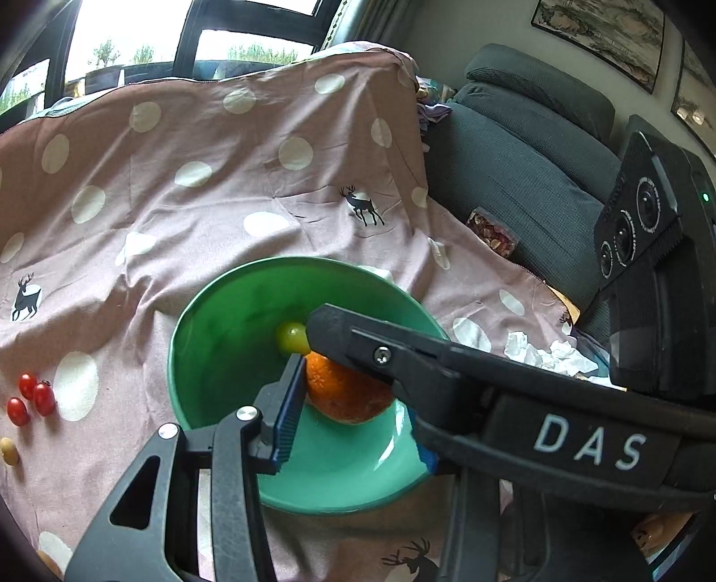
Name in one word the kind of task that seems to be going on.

pick-and-place

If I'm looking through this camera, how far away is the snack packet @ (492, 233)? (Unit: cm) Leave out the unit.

53.1

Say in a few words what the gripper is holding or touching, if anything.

an orange

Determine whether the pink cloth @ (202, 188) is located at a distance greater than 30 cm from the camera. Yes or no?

yes

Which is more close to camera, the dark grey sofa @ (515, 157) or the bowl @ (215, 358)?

bowl

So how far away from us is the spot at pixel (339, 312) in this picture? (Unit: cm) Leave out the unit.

9.4

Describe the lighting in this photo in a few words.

bright daylight from the windows

